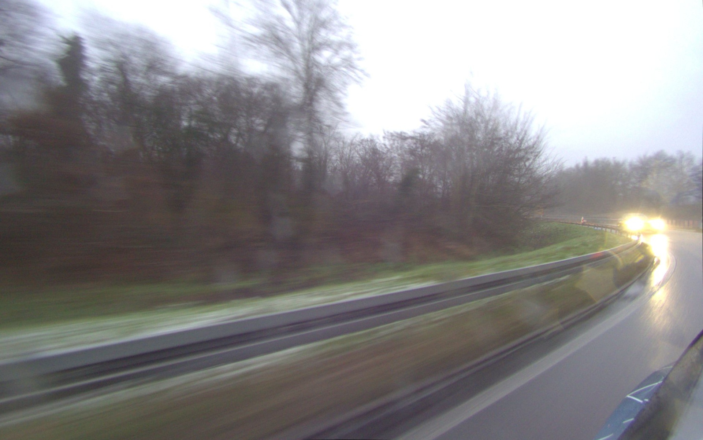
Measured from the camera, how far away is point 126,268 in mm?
8807

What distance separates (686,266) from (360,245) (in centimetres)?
1037

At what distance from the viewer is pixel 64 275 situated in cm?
810

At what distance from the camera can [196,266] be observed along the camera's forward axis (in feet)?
33.8

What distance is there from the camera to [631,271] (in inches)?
377

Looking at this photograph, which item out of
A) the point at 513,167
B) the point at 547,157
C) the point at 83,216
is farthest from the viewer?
the point at 547,157

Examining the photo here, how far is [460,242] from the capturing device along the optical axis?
18.0 m

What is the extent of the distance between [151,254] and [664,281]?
12496mm

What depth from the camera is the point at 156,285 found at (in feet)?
29.2

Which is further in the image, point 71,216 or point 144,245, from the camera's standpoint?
point 144,245

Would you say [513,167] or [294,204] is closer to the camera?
[294,204]

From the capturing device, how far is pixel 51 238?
8.17 metres

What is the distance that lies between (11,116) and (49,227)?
372 cm

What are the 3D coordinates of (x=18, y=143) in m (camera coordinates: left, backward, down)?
(9.29, -10.28, -1.96)

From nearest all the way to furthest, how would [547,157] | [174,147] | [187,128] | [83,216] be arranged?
1. [83,216]
2. [187,128]
3. [174,147]
4. [547,157]

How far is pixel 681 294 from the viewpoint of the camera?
279 inches

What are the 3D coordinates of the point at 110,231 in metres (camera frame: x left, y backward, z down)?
(5.96, -9.16, 0.38)

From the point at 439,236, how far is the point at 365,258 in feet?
18.2

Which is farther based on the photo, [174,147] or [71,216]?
[174,147]

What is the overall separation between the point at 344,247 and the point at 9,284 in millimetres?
9877

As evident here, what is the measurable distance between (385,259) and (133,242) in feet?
28.0

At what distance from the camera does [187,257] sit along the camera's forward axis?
10493 millimetres

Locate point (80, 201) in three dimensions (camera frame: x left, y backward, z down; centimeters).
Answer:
(663, -904, -33)
